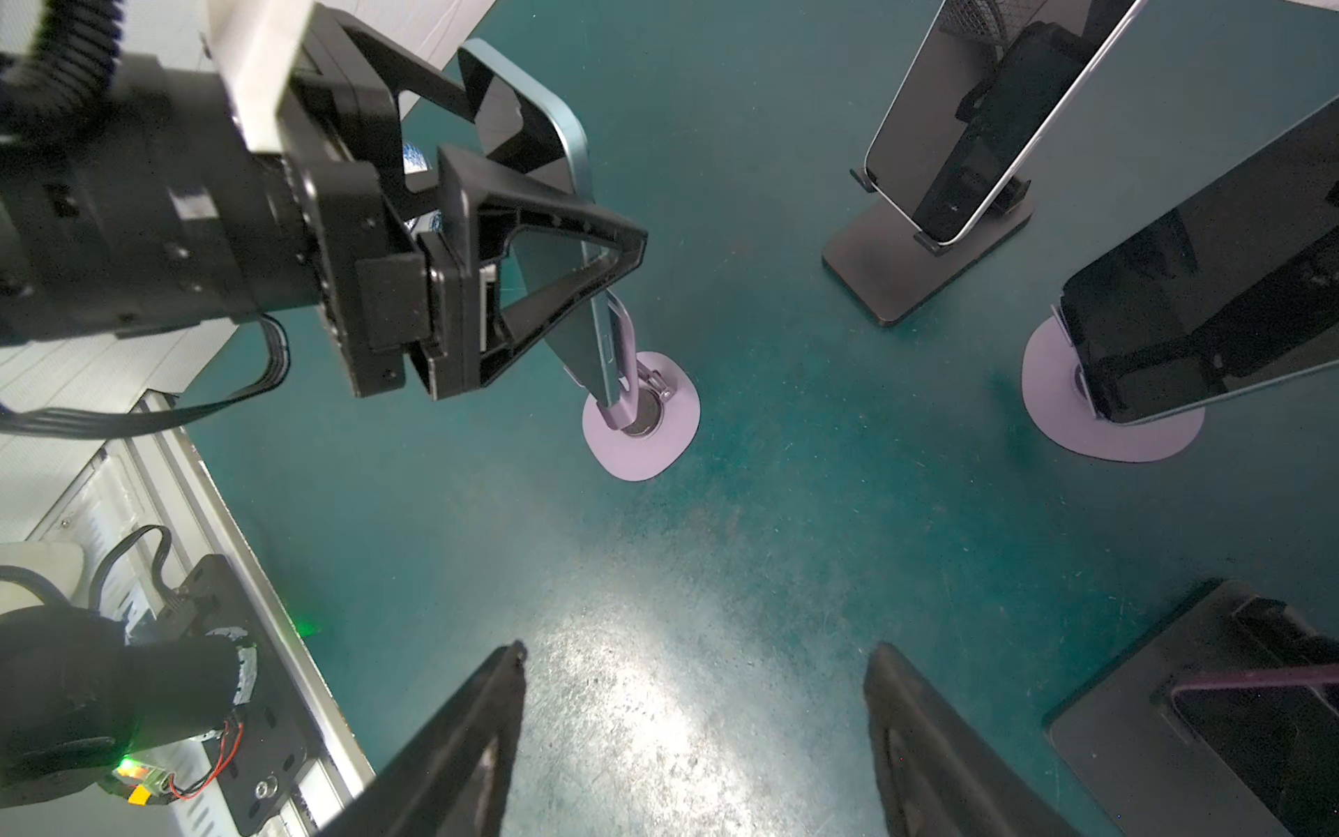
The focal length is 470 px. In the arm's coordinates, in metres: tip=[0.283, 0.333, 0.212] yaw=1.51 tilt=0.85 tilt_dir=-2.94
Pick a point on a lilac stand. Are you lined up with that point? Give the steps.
Lilac stand: at (1057, 405)
Spot straight below the gripper: (782, 614)
Gap right in the picture ~ 0.158 m
Gap up in the picture ~ 0.103 m
Picture right, in the arm's axes = (cos(yaw), sin(yaw)) = (cos(1.51), sin(1.51)) = (0.061, 0.998)
Picture up, in the arm's axes = (-sin(yaw), cos(yaw)) = (-0.998, 0.061)
Move = gap right * picture right + gap up * picture up = 0.158 * (0.061, 0.998) + 0.103 * (-0.998, 0.061) = (-0.093, 0.164) m
New position = tip + move = (0.283, 0.333) + (-0.093, 0.164) = (0.190, 0.497) m
Distance to move = sqrt((-0.093)**2 + 0.164**2) = 0.189 m
Lined up (within 0.02 m)? 0.189 >= 0.02, so no
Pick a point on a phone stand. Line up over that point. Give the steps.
Phone stand: at (876, 257)
Spot straight below the gripper: (782, 614)
Gap right in the picture ~ 0.076 m
Gap up in the picture ~ 0.205 m
Picture right, in the arm's axes = (cos(yaw), sin(yaw)) = (cos(1.51), sin(1.51)) = (0.061, 0.998)
Picture up, in the arm's axes = (-sin(yaw), cos(yaw)) = (-0.998, 0.061)
Move = gap right * picture right + gap up * picture up = 0.076 * (0.061, 0.998) + 0.205 * (-0.998, 0.061) = (-0.200, 0.088) m
New position = tip + move = (0.283, 0.333) + (-0.200, 0.088) = (0.083, 0.421) m
Distance to move = sqrt((-0.200)**2 + 0.088**2) = 0.219 m
Already lined up (within 0.02 m)? 0.219 >= 0.02, so no
